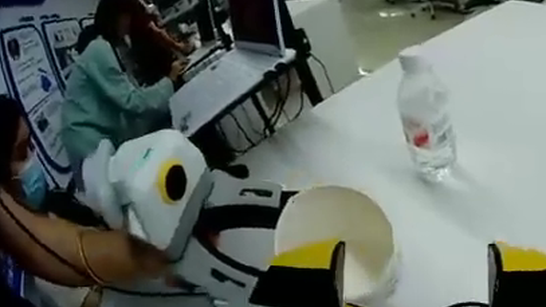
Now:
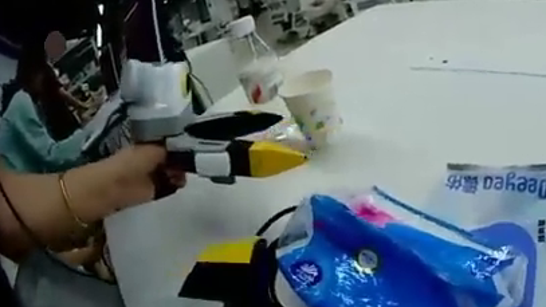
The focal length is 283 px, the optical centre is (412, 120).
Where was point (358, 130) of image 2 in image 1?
[524, 197]
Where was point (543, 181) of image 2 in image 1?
out of view
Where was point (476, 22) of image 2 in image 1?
out of view
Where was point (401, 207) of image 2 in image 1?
out of view
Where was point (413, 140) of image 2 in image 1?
out of view
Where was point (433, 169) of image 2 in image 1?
out of view
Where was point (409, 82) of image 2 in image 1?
out of view
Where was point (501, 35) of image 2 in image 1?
out of view
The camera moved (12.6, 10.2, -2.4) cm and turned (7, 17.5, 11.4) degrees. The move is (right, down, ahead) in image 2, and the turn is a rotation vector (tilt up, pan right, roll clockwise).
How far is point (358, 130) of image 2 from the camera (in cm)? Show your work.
Match in image 1: (524, 197)
Lens distortion: too large to triangulate
Depth ≈ 36.2 cm
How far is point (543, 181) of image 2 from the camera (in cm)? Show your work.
Match in image 1: out of view, so can't triangulate
Depth ≈ 21.1 cm
